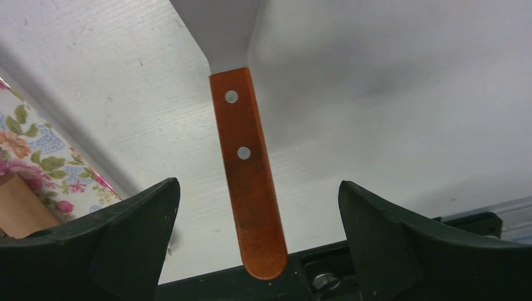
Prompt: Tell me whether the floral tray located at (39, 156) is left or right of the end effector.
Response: left

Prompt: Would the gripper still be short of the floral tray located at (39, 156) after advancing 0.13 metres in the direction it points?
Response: no

